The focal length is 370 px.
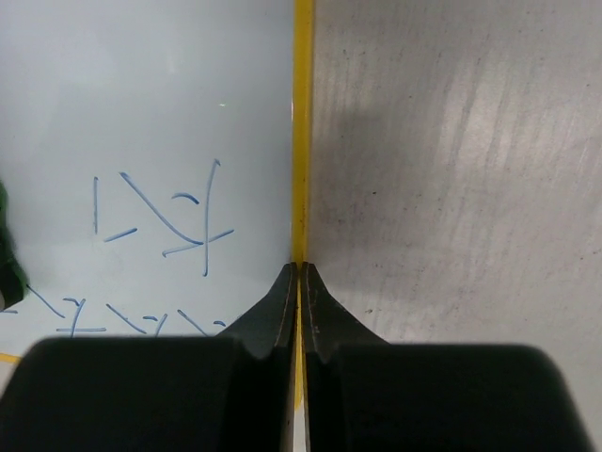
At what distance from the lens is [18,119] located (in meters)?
0.16

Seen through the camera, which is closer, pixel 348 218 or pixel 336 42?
pixel 336 42

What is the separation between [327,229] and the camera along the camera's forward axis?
0.14m

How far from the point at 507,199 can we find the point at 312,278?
0.239ft

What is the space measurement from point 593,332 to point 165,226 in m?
0.18

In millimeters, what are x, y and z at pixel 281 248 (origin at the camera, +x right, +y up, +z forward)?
(-8, -8, 152)

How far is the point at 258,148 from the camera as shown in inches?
5.45

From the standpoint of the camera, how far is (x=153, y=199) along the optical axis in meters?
0.16

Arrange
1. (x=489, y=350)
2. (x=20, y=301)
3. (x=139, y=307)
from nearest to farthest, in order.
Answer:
(x=489, y=350)
(x=139, y=307)
(x=20, y=301)

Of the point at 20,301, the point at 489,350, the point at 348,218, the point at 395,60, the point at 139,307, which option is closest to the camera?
the point at 489,350

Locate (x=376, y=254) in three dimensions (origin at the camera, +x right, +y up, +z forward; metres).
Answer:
(0.030, -0.010, 0.144)

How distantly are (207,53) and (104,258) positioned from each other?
4.55 inches

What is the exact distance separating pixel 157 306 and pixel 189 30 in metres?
0.13

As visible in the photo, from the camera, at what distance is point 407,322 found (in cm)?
15.2

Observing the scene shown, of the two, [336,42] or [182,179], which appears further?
[182,179]

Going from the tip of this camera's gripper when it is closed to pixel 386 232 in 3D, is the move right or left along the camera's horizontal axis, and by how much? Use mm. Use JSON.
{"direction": "right", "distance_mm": 34}

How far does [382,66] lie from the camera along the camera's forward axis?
0.12m

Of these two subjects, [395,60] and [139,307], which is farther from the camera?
[139,307]

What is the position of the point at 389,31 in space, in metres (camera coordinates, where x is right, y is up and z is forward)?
(0.028, 0.063, 0.114)

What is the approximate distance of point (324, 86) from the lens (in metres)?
0.12

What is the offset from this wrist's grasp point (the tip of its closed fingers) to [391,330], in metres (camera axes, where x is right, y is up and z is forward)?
(0.041, -0.026, 0.006)

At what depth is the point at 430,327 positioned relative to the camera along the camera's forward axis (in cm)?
15.0

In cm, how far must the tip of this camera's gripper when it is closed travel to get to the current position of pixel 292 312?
5.6

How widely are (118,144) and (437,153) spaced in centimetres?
12.8

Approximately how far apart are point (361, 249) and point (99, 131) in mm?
121

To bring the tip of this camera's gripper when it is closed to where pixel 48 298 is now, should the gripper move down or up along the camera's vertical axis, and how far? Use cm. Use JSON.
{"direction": "down", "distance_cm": 2.3}

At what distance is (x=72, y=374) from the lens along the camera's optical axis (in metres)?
0.03
